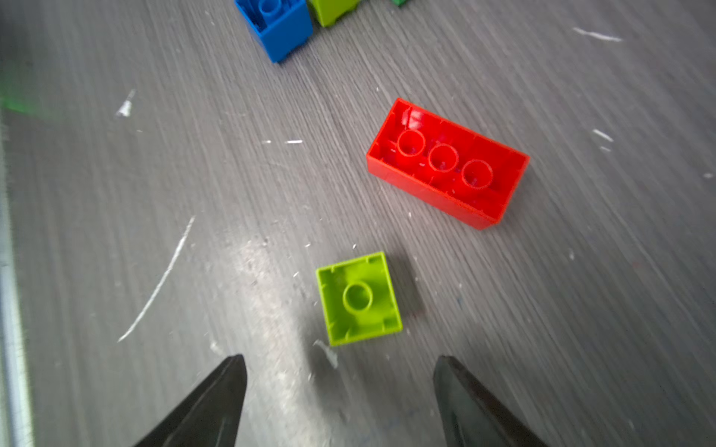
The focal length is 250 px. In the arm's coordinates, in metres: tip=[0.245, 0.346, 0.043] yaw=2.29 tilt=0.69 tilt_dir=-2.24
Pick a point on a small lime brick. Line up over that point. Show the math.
Small lime brick: pixel (358, 298)
Going straight down, the gripper lands at: (357, 347)
Error right in the image: about 0.003 m
Error up in the image: about 0.023 m
Image right, in the arm's axes = (cos(yaw), sin(yaw)) = (cos(2.29), sin(2.29)) = (-0.659, 0.752)
Image up, in the arm's axes = (-sin(yaw), cos(yaw)) = (-0.752, -0.659)
Move = error right * image right + error up * image up = 0.003 * (-0.659, 0.752) + 0.023 * (-0.752, -0.659) = (-0.019, -0.013) m
Goal = tip + move = (0.245, 0.346) + (-0.019, -0.013) = (0.226, 0.333) m
Length of the move = sqrt((-0.019)^2 + (-0.013)^2) = 0.023 m
Lined up to begin with (within 0.02 m)? 0.023 >= 0.02, so no
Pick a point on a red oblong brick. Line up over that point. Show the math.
Red oblong brick: pixel (446, 166)
Going straight down, the gripper lands at: (357, 347)
Error right in the image: about 0.046 m
Error up in the image: about 0.082 m
Image right, in the arm's axes = (cos(yaw), sin(yaw)) = (cos(2.29), sin(2.29)) = (-0.659, 0.752)
Image up, in the arm's axes = (-sin(yaw), cos(yaw)) = (-0.752, -0.659)
Move = error right * image right + error up * image up = 0.046 * (-0.659, 0.752) + 0.082 * (-0.752, -0.659) = (-0.092, -0.019) m
Goal = tip + move = (0.245, 0.346) + (-0.092, -0.019) = (0.153, 0.327) m
Length of the move = sqrt((-0.092)^2 + (-0.019)^2) = 0.094 m
Lined up to begin with (within 0.02 m)? 0.094 >= 0.02, so no
